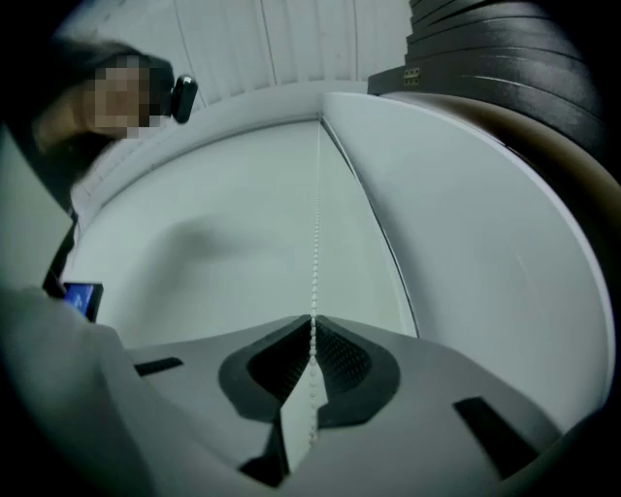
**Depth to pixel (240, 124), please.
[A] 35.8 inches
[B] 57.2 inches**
A

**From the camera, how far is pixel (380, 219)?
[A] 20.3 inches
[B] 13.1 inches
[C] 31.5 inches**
B

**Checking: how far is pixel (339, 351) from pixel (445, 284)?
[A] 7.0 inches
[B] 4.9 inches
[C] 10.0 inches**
A

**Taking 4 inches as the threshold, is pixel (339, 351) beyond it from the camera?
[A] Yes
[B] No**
B

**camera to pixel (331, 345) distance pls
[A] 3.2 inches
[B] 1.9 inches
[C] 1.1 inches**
A

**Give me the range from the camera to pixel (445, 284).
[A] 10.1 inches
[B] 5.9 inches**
B

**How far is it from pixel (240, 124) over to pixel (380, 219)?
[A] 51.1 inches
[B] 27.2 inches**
A

